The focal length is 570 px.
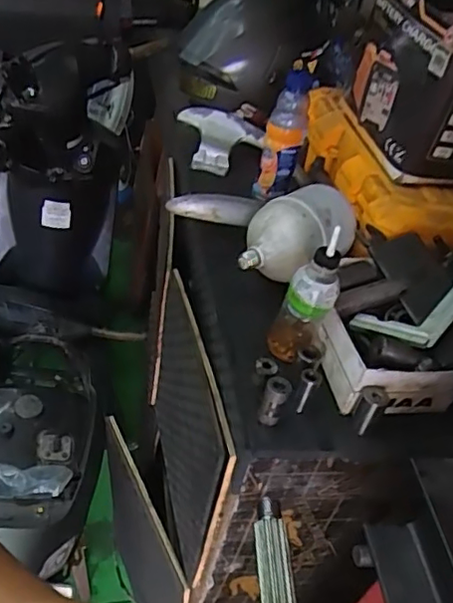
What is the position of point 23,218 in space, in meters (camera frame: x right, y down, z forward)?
(-0.604, -0.245, 1.677)

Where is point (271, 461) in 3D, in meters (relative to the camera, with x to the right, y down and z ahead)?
(0.051, 0.186, 0.661)

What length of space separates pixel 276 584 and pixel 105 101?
8.555 feet

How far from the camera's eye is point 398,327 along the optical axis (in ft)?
2.404

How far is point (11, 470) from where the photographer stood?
0.937 metres

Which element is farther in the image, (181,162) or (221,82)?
(181,162)

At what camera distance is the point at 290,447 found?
0.657m

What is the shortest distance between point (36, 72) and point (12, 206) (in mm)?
496

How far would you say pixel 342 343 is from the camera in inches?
27.98

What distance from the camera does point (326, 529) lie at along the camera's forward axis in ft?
2.555

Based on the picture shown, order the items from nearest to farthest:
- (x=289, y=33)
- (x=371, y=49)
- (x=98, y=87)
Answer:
(x=371, y=49)
(x=289, y=33)
(x=98, y=87)

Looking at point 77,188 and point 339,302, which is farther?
point 77,188

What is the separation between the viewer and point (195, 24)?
1.213 m

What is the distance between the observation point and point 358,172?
3.151 ft

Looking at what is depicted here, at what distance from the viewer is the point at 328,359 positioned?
2.456 ft

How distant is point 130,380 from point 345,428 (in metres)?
1.183

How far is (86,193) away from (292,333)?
1.019m

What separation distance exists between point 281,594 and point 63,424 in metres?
0.933

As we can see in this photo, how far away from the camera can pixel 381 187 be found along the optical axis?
91.9cm

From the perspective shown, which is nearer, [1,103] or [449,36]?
[449,36]

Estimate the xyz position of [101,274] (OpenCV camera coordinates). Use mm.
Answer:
(-413, -87, 1865)

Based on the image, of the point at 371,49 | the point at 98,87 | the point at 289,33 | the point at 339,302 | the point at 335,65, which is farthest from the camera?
the point at 98,87

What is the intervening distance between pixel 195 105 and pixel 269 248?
48.9 centimetres
